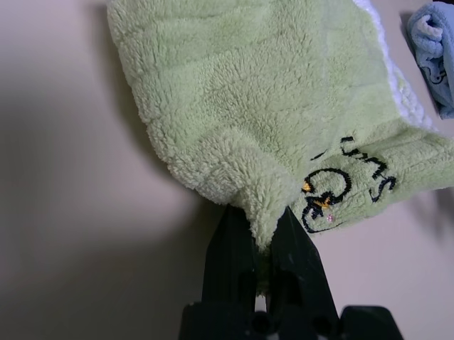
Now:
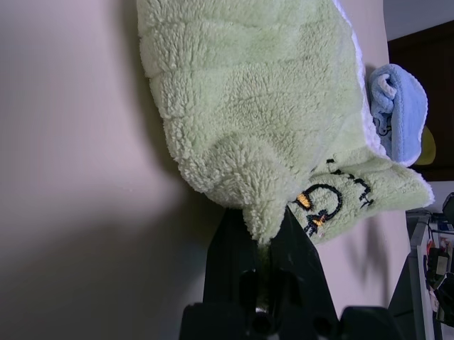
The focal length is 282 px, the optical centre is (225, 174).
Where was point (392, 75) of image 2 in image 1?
[434, 15]
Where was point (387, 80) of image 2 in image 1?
[428, 21]
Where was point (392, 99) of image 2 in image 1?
[439, 40]
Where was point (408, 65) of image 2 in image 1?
out of view
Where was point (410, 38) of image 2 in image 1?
out of view
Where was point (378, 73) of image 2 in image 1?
[416, 18]
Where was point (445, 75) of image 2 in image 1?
out of view
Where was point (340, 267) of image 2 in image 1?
[405, 227]
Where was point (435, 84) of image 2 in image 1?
out of view
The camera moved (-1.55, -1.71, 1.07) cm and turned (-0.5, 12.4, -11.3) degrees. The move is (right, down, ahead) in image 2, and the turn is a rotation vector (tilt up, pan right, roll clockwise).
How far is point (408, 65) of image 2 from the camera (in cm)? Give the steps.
Same point in image 1: out of view, so can't triangulate
Estimated depth: about 113.2 cm
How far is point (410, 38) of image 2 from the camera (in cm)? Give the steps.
Same point in image 1: out of view, so can't triangulate
Estimated depth: about 113.0 cm
